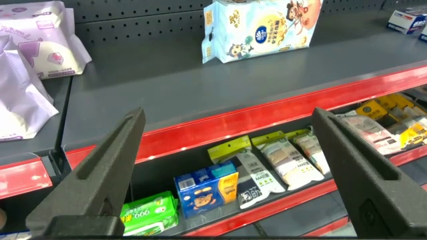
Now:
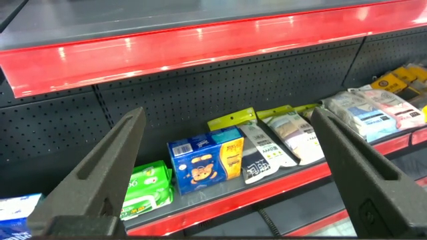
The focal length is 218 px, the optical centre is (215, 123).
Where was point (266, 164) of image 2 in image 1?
[258, 191]
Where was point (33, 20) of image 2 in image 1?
[80, 114]
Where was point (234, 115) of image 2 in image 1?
[231, 143]
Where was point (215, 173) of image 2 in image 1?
[214, 199]
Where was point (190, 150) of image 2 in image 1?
[193, 184]
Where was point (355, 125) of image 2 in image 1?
hidden
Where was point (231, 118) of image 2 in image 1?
[229, 145]
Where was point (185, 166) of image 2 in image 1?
[189, 197]
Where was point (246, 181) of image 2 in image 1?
[241, 206]
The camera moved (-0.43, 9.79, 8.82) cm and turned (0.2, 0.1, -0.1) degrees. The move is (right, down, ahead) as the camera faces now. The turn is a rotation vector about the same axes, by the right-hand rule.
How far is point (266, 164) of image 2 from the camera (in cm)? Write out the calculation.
Same point in image 1: (258, 191)
Lens distortion: small
Without the rotation = (258, 191) rotated by (-0.2, -0.1, 0.1) degrees = (258, 192)
Shift in y = 192 - 164 = 28 px
Pixels from centre = 192 - 123 = 69 px
Depth = (focal length · move down - pixels from centre · move ahead) / shift = (218 · 9.79 - 69 · 8.82) / 28 = (2134.22 - 608.58) / 28 = 1525.64 / 28 = 54.5 cm
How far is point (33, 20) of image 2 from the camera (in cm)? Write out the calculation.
Same point in image 1: (80, 114)
Lens distortion: small
Without the rotation = (80, 114) rotated by (-0.2, -0.1, 0.1) degrees = (80, 115)
Shift in y = 115 - 20 = 95 px
Pixels from centre = 115 - 123 = -8 px
Depth = (focal length · move down - pixels from centre · move ahead) / shift = (218 · 9.79 - (-8) · 8.82) / 95 = (2134.22 - (-70.56)) / 95 = 2204.78 / 95 = 23.2 cm
